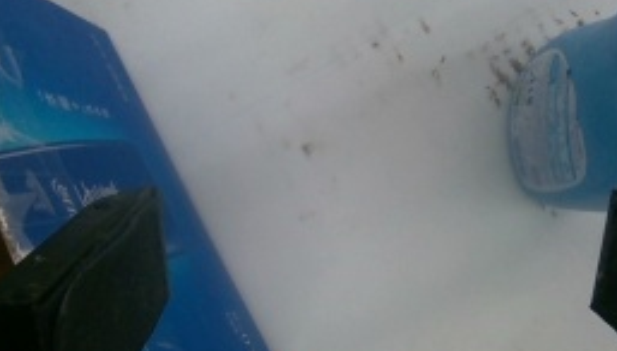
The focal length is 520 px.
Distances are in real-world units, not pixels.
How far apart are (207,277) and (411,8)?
0.200 metres

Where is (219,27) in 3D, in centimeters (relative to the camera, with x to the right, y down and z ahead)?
(-5.6, -9.3, 33.1)

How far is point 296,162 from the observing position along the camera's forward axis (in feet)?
1.063

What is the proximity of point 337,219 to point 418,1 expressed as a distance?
142 mm

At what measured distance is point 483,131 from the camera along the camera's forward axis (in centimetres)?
30.9

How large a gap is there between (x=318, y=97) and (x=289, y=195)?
6.3 centimetres

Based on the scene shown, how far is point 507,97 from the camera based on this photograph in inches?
12.08

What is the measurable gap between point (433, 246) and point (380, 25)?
0.138 metres

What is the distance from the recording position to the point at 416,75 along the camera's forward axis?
314 millimetres

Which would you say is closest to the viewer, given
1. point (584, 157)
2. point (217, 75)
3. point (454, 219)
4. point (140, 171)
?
point (584, 157)

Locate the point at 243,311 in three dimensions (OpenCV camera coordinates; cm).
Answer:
(-3.9, 8.3, 32.0)

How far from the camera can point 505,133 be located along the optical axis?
1.009 feet

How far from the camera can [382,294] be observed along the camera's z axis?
317 mm

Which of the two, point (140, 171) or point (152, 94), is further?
point (152, 94)

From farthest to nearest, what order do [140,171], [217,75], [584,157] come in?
1. [217,75]
2. [140,171]
3. [584,157]

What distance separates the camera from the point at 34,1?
265 millimetres

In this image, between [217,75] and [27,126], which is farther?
[217,75]

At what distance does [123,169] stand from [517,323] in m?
0.239

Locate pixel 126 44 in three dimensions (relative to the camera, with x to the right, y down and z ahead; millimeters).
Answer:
(-117, -84, 340)

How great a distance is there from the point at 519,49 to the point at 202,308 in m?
0.233

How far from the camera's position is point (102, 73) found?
0.981ft

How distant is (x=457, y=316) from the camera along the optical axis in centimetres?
31.1

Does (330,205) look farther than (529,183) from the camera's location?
Yes
